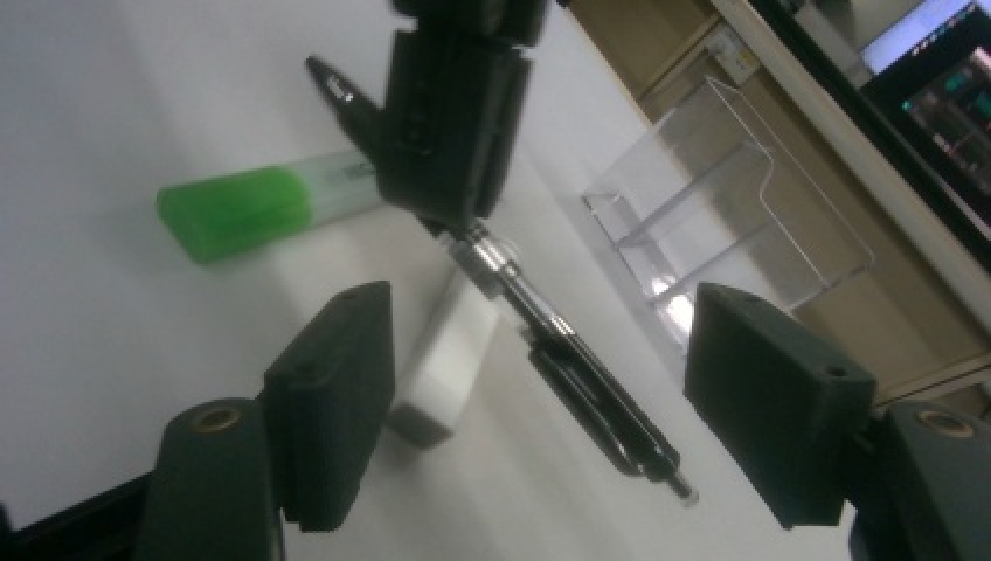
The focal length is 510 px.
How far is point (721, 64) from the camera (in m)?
1.423
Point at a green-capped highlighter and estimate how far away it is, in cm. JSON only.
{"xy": [251, 204], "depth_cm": 16.1}
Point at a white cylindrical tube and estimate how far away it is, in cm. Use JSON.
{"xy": [452, 351], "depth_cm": 16.8}
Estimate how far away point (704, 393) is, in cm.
9.3
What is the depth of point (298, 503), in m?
0.067
